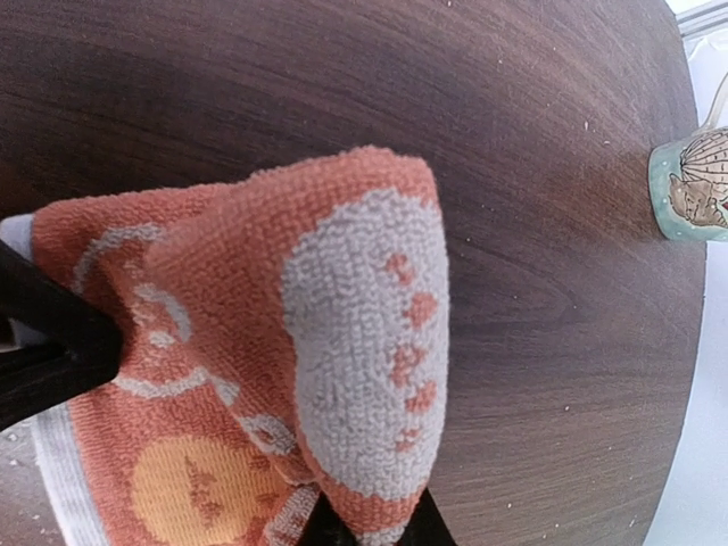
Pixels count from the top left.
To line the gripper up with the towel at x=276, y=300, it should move 0.018 meters left and 0.056 meters up.
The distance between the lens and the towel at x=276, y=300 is 0.066 meters.
